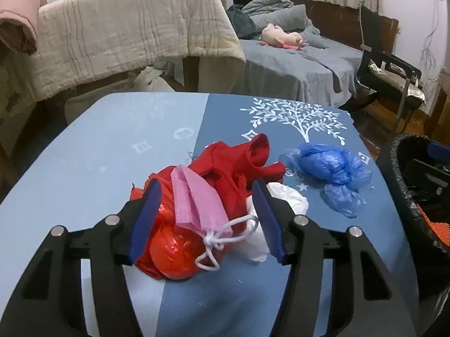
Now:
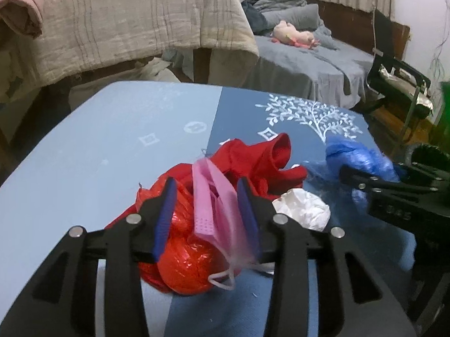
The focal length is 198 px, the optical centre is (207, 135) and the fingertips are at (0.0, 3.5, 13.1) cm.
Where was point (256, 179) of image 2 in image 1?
[236, 176]
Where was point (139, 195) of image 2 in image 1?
[132, 192]
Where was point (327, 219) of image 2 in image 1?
[305, 210]
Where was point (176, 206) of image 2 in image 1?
[164, 200]
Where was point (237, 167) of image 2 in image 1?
[219, 167]
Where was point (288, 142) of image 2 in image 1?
[267, 142]
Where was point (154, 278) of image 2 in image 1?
[147, 266]
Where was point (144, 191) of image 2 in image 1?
[137, 189]
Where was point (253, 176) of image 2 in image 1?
[233, 174]
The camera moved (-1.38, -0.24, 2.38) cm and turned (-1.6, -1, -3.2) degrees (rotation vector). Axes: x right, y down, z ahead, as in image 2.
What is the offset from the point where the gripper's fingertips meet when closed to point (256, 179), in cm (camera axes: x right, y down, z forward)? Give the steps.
Same point in image 1: (236, 176)
Lens distortion: too large to triangulate
Depth ≈ 16.4 cm
Right of the camera ≈ 4.3 cm
Down from the camera ≈ 3.8 cm
Offset = (right, down, depth) − fingertips = (4.3, 3.8, 16.4) − (0.0, 3.5, 13.1) = (4.3, 0.3, 3.3) cm
Between the fingers? no
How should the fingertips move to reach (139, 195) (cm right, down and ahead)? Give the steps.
Same point in image 1: (132, 192)
Lens distortion: small
Corrected for the turn = (132, 192) rotated by (1.6, 1, 3.2) degrees = (134, 182)
Disparity in y = 182 − 195 = -13 px
Pixels from centre = 182 − 135 = 47 px
Depth = (focal length × move down − pixels from centre × move ahead) / disparity = (198 × (-0.24) − 47 × 2.38) / (-13) = (-47.52 − 111.86) / (-13) = -159.38 / (-13) = 12.3 cm
Right of the camera ≈ -4.6 cm
Down from the camera ≈ 4.0 cm
Offset = (right, down, depth) − fingertips = (-4.6, 4.0, 12.3) − (0.0, 3.5, 13.1) = (-4.6, 0.5, -0.8) cm
Between the fingers? maybe
